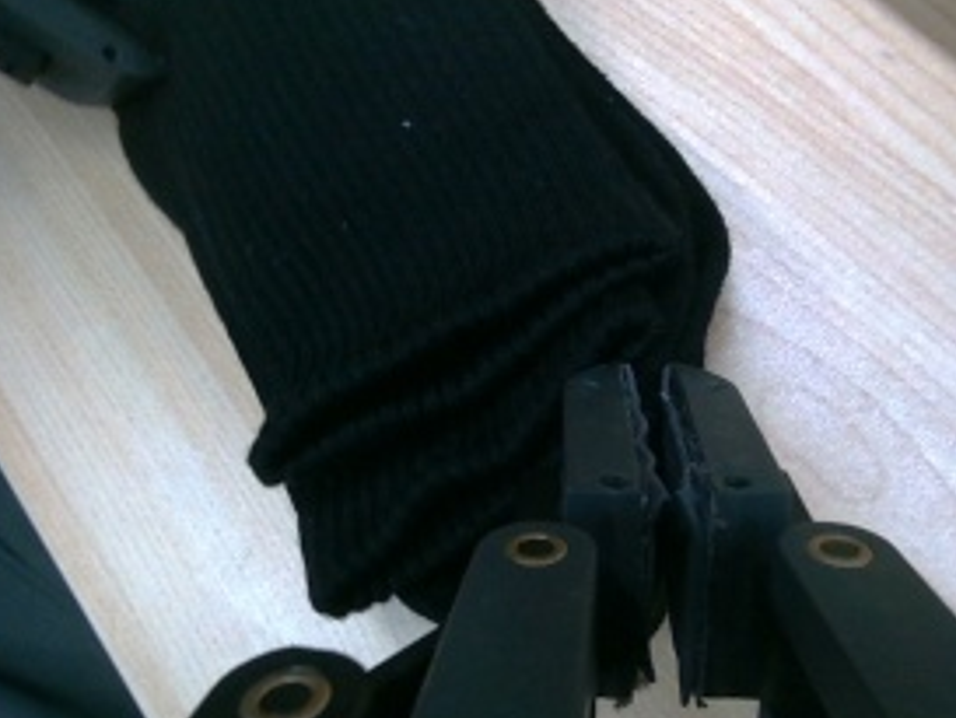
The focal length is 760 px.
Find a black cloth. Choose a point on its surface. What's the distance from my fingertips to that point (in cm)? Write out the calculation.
Where the fingertips would meet: at (640, 422), depth ≈ 11.2 cm
Black cloth: at (435, 204), depth ≈ 12.1 cm
Ahead = object depth − fingertip depth = 12.1 − 11.2 = 0.9 cm
Right of the fingertips ≈ -3.2 cm
Down from the fingertips ≈ -3.4 cm
Total distance = √(ahead² + right² + down²) = √(0.9² + (-3.2)² + (-3.4)²) = 4.8 cm
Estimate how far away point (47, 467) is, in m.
0.163
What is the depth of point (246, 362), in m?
0.120
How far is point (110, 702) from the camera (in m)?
0.209
